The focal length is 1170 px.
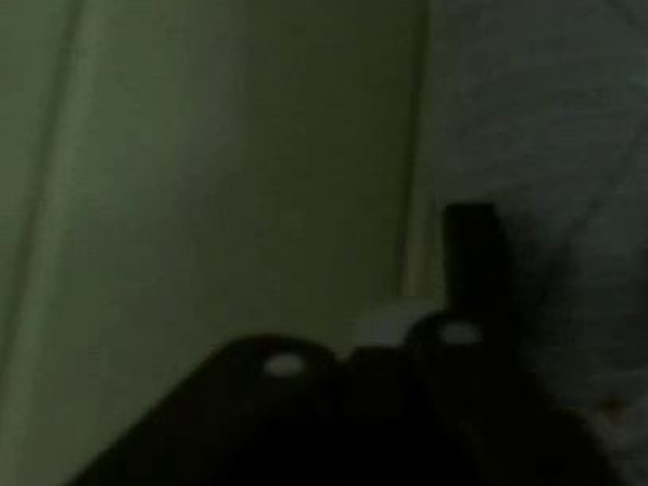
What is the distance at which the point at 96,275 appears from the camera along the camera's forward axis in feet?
0.695

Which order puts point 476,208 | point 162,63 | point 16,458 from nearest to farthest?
point 476,208
point 16,458
point 162,63

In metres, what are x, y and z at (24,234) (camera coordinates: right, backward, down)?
(-0.051, -0.205, -0.002)

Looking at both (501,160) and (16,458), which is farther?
(16,458)

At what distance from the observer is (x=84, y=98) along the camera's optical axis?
0.214m

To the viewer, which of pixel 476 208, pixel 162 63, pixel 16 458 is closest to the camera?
pixel 476 208

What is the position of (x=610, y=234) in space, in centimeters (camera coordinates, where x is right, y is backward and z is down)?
(4.0, -16.4, -0.1)

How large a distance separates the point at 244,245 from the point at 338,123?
36mm

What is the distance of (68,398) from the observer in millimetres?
206

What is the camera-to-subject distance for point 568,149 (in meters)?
0.166

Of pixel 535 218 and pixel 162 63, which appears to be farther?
pixel 162 63

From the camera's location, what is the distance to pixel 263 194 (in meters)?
0.234

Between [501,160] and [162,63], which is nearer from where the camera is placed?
[501,160]

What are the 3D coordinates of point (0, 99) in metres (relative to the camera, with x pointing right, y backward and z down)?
(-0.056, -0.205, -0.025)

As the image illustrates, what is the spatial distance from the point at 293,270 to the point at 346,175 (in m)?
0.025

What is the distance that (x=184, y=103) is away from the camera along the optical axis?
0.741 ft

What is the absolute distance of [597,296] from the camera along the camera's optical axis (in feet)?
0.534

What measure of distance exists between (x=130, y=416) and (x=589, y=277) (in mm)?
90

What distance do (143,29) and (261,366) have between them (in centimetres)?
11.9

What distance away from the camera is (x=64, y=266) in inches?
8.21

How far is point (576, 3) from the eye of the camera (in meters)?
0.169

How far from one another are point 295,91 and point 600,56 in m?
0.088
